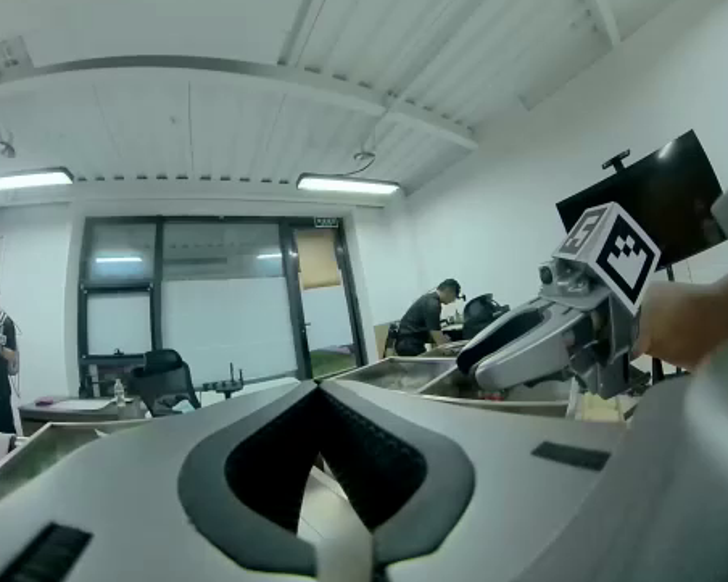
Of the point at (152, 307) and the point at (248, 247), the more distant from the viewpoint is the point at (248, 247).
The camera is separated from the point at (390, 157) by 10 ft.
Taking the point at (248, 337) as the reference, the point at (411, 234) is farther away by 4 ft.
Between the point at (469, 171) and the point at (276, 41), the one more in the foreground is the point at (276, 41).
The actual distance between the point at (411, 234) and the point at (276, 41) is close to 11 ft.
